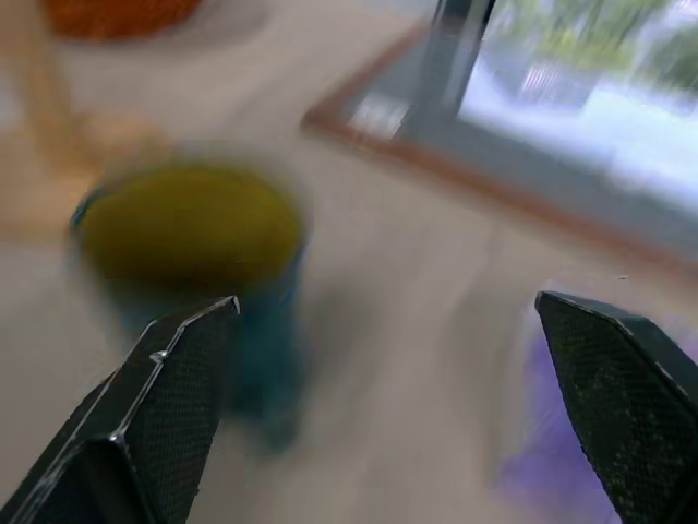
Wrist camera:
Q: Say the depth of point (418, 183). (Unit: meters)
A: 0.280 meters
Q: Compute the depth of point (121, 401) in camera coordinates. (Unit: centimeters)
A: 6.1 centimeters
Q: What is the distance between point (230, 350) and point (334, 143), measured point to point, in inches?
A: 9.2 inches
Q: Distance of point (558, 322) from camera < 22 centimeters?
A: yes
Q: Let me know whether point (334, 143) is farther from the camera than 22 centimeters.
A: yes
